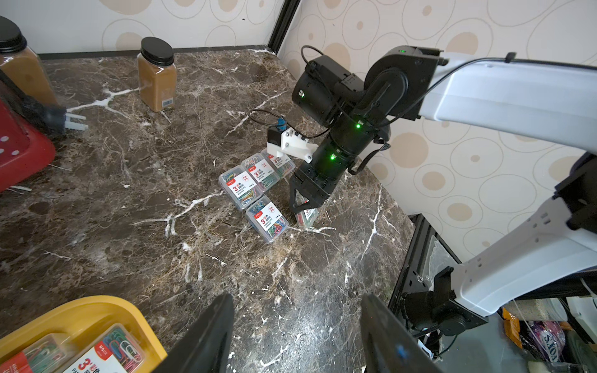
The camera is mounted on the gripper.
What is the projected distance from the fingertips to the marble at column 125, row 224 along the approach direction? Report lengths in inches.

6.8

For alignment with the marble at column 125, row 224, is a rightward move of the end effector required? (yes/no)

No.

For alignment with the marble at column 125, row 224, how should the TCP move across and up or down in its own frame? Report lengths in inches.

9.2 left, 3.4 down

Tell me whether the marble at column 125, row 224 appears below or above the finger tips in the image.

Above.

